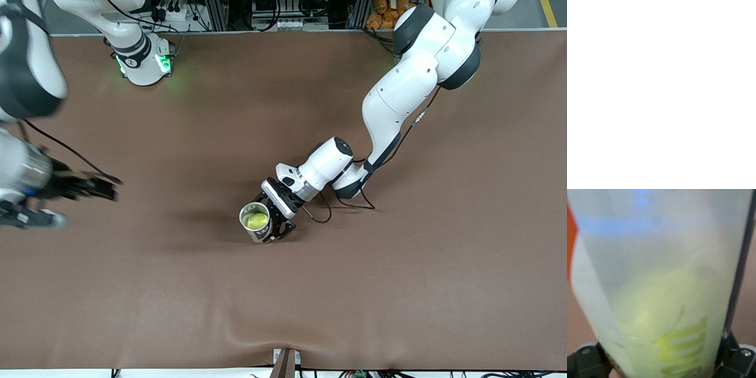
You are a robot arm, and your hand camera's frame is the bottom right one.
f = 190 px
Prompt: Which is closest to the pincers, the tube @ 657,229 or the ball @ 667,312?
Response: the ball

